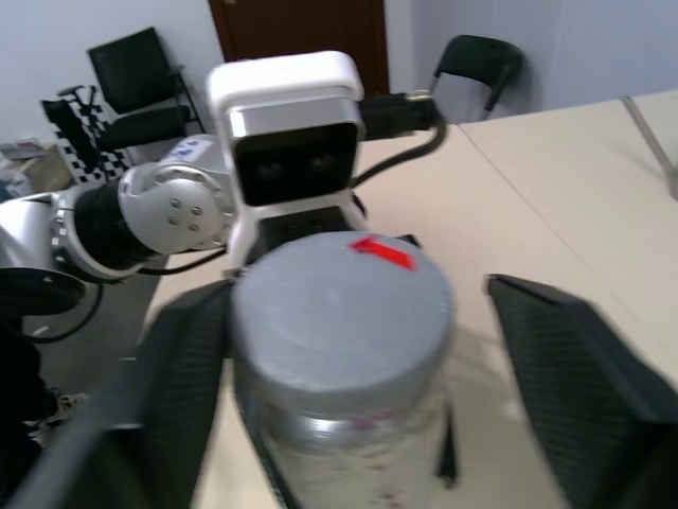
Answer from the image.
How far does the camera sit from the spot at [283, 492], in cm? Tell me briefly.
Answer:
The camera sees the spot at [283, 492] at a depth of 10.6 centimeters.
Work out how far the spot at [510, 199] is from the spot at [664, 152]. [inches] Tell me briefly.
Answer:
As the crow flies, the spot at [510, 199] to the spot at [664, 152] is 8.4 inches.
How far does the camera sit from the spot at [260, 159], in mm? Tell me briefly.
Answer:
From the viewpoint of this photo, the spot at [260, 159] is 132 millimeters away.
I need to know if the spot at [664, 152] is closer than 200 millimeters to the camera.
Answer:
no
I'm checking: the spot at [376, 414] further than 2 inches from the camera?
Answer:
yes
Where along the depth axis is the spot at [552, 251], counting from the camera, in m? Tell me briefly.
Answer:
The camera is separated from the spot at [552, 251] by 0.383 meters.
